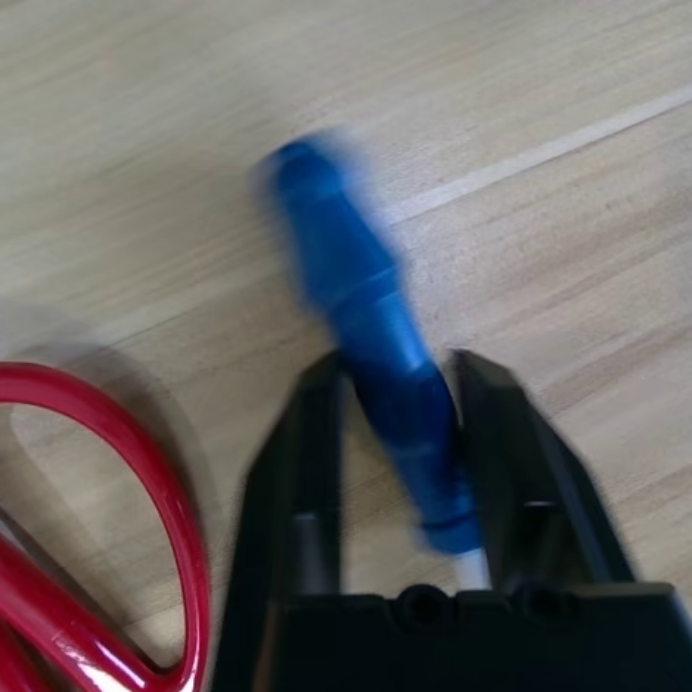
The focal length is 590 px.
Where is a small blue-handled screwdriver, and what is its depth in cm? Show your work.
Location: (360, 295)
Edges: (347, 367), (419, 332)
Size in pixels = √((419 - 347)² + (367 - 332)²) = 80 px
Actual size ≈ 1.7 cm
Distance from the camera = focal length × actual size / size in pixels = 590 × 1.7 / 80 = 12.5 cm
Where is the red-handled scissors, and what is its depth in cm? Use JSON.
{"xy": [73, 561], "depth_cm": 14.6}
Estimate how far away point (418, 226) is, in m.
0.141
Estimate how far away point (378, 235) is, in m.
0.128
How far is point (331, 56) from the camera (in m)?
0.134
